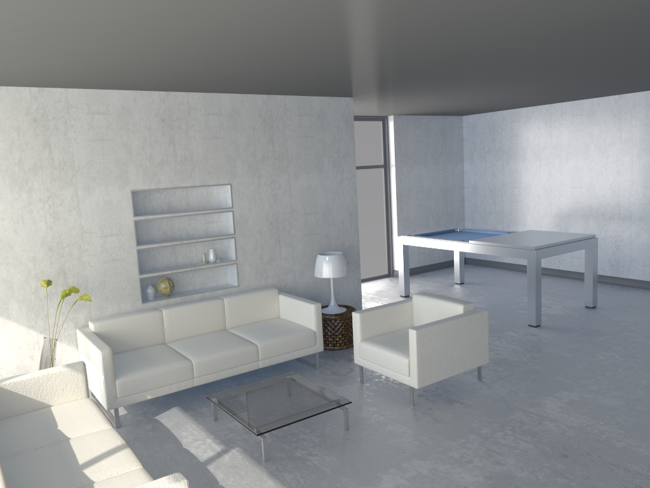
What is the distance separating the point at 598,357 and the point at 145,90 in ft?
14.9

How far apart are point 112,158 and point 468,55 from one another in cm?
292

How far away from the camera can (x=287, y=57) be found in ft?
12.0

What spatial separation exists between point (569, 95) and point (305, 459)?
571 centimetres

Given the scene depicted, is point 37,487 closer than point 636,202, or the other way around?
point 37,487

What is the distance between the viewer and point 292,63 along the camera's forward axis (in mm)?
3901

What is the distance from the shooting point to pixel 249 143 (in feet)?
17.6

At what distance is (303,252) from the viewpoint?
5.82 metres

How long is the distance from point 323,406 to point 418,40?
7.92ft

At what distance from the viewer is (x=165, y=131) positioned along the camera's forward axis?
490 cm

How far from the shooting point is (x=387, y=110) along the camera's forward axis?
25.4 ft

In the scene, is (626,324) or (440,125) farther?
(440,125)

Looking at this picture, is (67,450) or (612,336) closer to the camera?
(67,450)

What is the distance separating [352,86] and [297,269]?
1894mm

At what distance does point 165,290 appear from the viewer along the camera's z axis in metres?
5.07

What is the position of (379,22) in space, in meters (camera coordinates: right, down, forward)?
(0.28, -1.14, 2.89)

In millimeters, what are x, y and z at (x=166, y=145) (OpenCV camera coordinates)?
(-1382, -861, 4913)

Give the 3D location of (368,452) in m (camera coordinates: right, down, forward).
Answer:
(0.27, 1.30, 3.52)

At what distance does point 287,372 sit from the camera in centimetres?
499

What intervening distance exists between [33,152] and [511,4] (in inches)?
140

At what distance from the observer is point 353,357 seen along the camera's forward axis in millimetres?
5285

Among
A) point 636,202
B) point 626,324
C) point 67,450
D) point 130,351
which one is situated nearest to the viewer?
point 67,450

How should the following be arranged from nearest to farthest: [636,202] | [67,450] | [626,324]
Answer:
[67,450] < [626,324] < [636,202]
